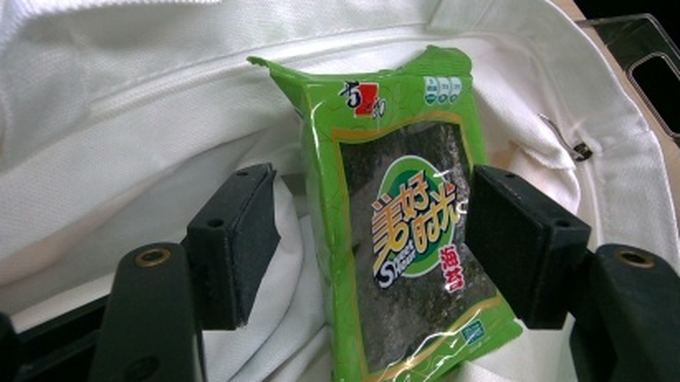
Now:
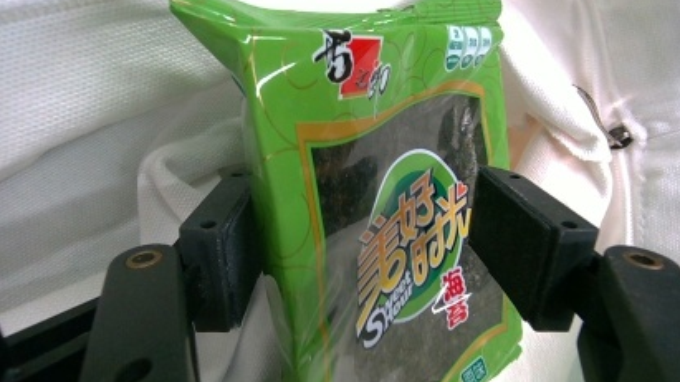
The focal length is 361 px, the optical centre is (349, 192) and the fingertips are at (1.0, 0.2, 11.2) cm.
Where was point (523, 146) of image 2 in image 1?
[508, 164]
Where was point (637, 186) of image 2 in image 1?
[600, 187]
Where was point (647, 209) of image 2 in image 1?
[609, 204]
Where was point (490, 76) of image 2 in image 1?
[466, 110]
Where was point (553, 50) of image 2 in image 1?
[522, 91]
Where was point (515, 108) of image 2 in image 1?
[498, 136]
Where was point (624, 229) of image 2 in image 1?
[594, 220]
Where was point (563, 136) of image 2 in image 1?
[534, 152]
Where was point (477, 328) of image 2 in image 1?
[473, 296]
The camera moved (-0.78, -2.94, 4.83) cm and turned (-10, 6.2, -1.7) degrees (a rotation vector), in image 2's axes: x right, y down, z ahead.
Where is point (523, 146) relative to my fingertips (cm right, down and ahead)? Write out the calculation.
Same point in image 1: (508, 164)
Lens distortion: small
Corrected for the turn = (508, 164) rotated by (10, -6.2, 1.7) degrees = (469, 106)
Parallax in x = 469 - 523 = -54 px
Pixels from centre = 469 - 349 = 120 px
Depth = (focal length * move right - pixels from centre * move ahead) / parallax = (361 * (-0.78) - 120 * 4.83) / (-54) = (-281.58 - 579.6) / (-54) = -861.18 / (-54) = 15.9 cm
Right of the camera = (x - centre x) * depth / focal length = (523 - 349) * 15.9 / 361 = 7.7 cm
Down from the camera = (y - centre y) * depth / focal length = (146 - 192) * 15.9 / 361 = -2.0 cm
From the fingertips = (right, down, depth) - fingertips = (7.7, -2.0, 15.9) - (1.0, 0.2, 11.2) = (6.7, -2.2, 4.7) cm
Would closing now pinch that exact spot? no
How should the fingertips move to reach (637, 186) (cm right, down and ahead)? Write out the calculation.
Same point in image 1: (600, 187)
Lens distortion: small
Corrected for the turn = (600, 187) rotated by (10, -6.2, 1.7) degrees = (550, 132)
Parallax in x = 550 - 637 = -87 px
Pixels from centre = 550 - 349 = 201 px
Depth = (focal length * move right - pixels from centre * move ahead) / parallax = (361 * (-0.78) - 201 * 4.83) / (-87) = (-281.58 - 970.83) / (-87) = -1252.41 / (-87) = 14.4 cm
Right of the camera ~ 11.7 cm
Down from the camera ~ -0.2 cm
From the fingertips = (right, down, depth) - fingertips = (11.7, -0.2, 14.4) - (1.0, 0.2, 11.2) = (10.7, -0.4, 3.2) cm
Would closing now pinch that exact spot? no
